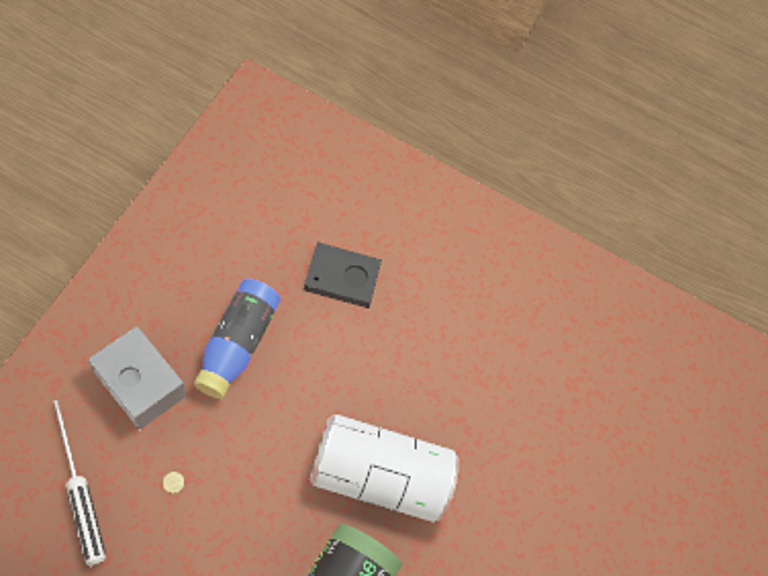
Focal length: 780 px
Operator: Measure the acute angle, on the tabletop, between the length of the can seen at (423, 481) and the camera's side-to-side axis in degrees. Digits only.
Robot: 15
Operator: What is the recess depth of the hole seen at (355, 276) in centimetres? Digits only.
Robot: 0.6
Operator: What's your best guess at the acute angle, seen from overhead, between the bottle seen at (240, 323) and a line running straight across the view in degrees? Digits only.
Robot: 68
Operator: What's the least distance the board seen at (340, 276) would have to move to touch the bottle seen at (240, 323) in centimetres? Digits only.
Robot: 3.2
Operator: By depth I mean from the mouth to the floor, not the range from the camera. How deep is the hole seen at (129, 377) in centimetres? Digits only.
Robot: 0.7
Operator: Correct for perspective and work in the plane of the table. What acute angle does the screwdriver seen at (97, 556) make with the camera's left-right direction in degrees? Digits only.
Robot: 69
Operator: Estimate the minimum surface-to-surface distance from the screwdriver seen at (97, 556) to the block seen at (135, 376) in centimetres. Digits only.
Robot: 4.0
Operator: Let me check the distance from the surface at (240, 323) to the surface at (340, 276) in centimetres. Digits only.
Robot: 12.2
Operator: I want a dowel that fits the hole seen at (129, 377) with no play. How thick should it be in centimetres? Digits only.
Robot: 1.9
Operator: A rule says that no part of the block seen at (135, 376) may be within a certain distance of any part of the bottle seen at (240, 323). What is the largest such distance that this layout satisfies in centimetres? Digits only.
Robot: 0.9
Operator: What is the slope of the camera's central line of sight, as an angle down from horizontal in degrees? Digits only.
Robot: 63
